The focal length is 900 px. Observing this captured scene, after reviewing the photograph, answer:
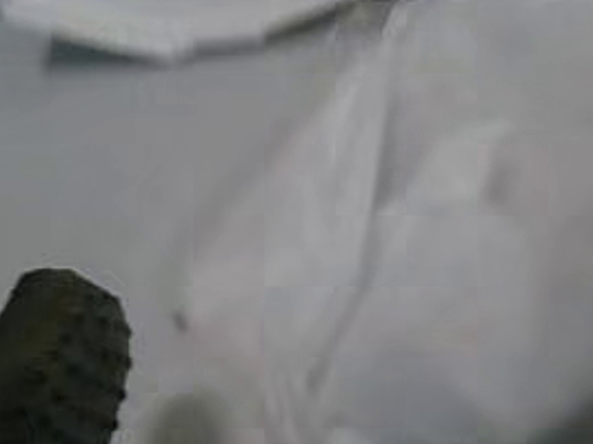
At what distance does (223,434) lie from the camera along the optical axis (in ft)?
0.382

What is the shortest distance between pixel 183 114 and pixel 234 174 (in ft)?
0.080

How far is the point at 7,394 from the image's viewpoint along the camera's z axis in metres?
0.076

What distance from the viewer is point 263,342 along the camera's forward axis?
0.404 feet

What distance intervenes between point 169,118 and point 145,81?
0.61 inches

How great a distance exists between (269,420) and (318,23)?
8.7 centimetres

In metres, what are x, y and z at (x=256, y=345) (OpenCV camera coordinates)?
(-0.006, 0.017, 0.123)

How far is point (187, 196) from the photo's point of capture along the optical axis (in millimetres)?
152

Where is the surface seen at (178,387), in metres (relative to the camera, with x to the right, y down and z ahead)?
(-0.016, 0.023, 0.125)

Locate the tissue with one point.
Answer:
(483, 216)

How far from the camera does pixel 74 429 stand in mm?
88

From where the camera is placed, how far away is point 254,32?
0.572 ft

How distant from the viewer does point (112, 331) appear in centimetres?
11.1

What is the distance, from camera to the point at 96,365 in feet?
0.331
